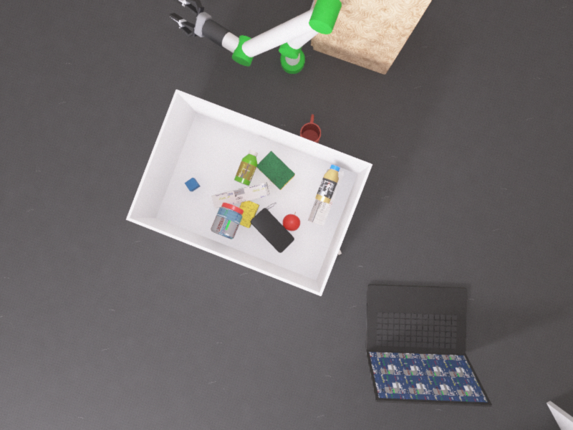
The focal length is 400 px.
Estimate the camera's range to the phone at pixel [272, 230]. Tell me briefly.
Somewhere near 1.30 m.
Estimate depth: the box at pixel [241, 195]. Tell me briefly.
Roughly 1.28 m from the viewpoint.
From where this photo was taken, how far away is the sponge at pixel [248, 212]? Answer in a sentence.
The camera is 1.32 m from the sponge at pixel [248, 212].
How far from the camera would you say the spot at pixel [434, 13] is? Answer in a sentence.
The camera is 1.34 m from the spot at pixel [434, 13].
